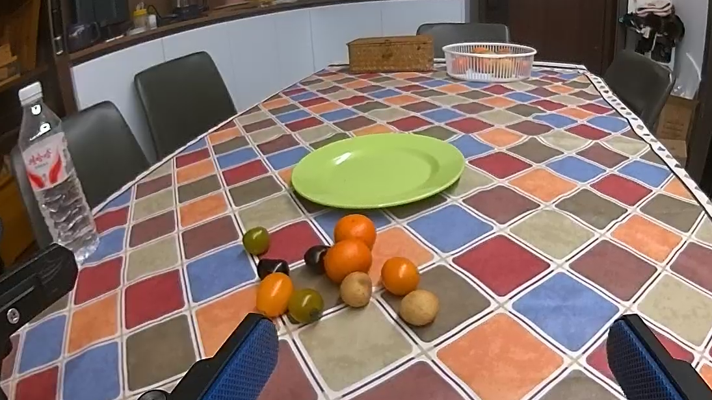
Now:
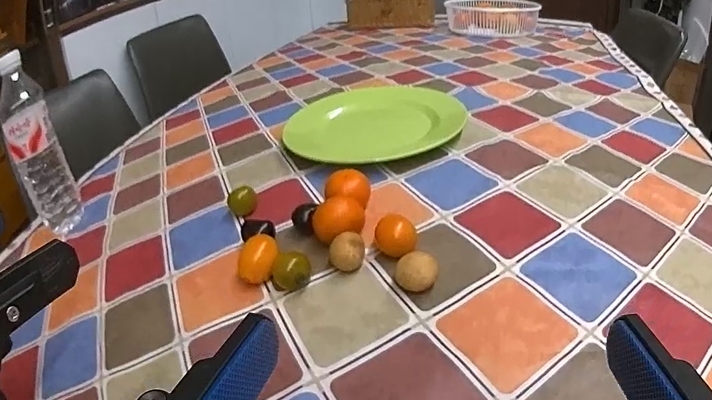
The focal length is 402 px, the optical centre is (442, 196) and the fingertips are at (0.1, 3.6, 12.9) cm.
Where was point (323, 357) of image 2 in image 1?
[335, 382]
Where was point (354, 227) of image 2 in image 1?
[362, 268]
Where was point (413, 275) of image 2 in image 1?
[416, 311]
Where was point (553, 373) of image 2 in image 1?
[541, 395]
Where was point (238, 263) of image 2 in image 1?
[256, 299]
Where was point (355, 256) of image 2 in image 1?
[363, 294]
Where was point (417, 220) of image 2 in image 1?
[419, 261]
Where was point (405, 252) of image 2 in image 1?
[408, 290]
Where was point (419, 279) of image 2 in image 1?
[421, 314]
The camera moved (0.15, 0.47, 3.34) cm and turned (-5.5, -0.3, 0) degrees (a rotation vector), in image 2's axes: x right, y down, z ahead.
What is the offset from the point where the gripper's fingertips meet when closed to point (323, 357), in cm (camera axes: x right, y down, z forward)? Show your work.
Same point in image 1: (335, 382)
Lens distortion: too large to triangulate
Depth by eye ≈ 21.9 cm
Right of the camera ≈ -7.1 cm
Down from the camera ≈ 9.6 cm
From the fingertips = (right, down, depth) - fingertips = (-7.1, 9.6, 21.9) - (0.1, 3.6, 12.9) = (-7.2, 6.0, 9.0) cm
Is that point where the fingertips would close? no
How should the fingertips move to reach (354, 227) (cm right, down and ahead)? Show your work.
Same point in image 1: (362, 268)
Lens distortion: small
With the camera's turn undone = (362, 268) rotated by (5.5, 0.3, 0) degrees = (365, 229)
Disparity in x = 365 - 354 = 11 px
Pixels from centre = 365 - 442 = -77 px
Depth = (focal length · move right - pixels from centre · move ahead) / disparity = (402 · 0.15 - (-77) · 3.34) / 11 = (60.3 - (-257.18)) / 11 = 317.48 / 11 = 28.9 cm
Right of the camera = (x - centre x) · depth / focal length = (354 - 442) · 28.9 / 402 = -6.3 cm
Down from the camera = (y - centre y) · depth / focal length = (227 - 196) · 28.9 / 402 = 2.2 cm
From the fingertips = (right, down, depth) - fingertips = (-6.3, 2.2, 28.9) - (0.1, 3.6, 12.9) = (-6.4, -1.4, 16.0) cm
Is that point where the fingertips would close? no
